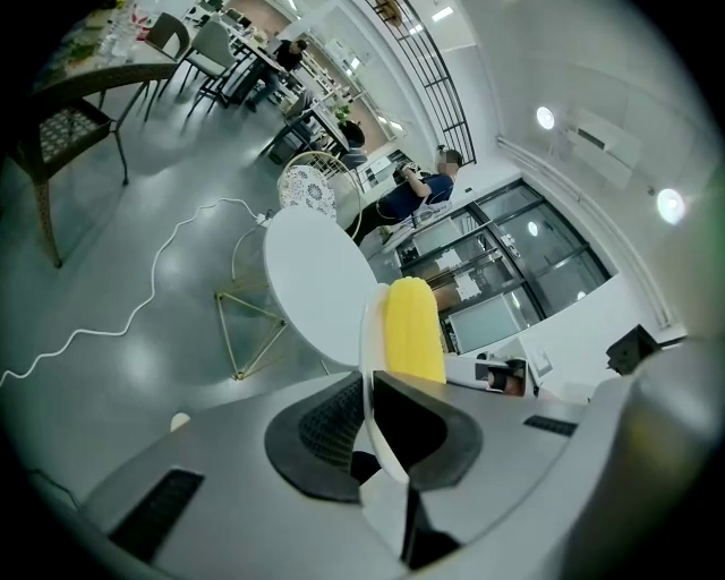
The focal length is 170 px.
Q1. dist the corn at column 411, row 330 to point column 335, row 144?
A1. 230.5cm

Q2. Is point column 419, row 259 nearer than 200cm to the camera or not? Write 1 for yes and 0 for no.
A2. 0

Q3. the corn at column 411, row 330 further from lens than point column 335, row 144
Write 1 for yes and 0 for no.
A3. 0

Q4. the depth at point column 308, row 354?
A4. 103.6cm

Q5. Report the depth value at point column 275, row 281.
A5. 28.8cm

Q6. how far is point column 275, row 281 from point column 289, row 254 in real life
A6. 8.7cm

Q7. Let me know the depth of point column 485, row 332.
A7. 302.5cm

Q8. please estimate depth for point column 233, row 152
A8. 106.7cm

